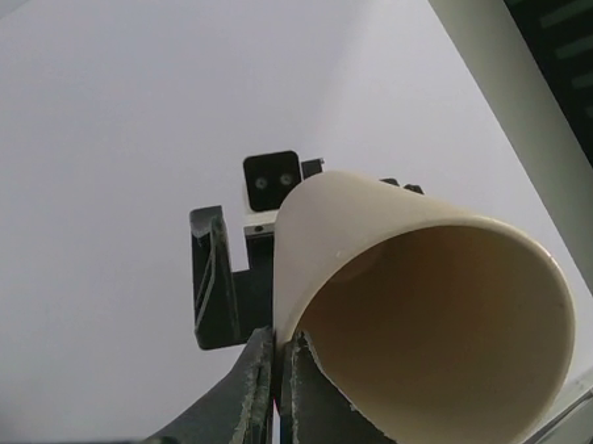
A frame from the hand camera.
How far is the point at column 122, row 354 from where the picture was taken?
795 mm
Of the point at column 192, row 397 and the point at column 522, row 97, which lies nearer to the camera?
The point at column 192, row 397
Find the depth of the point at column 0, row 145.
750 mm
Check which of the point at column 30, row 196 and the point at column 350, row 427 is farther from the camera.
The point at column 30, row 196
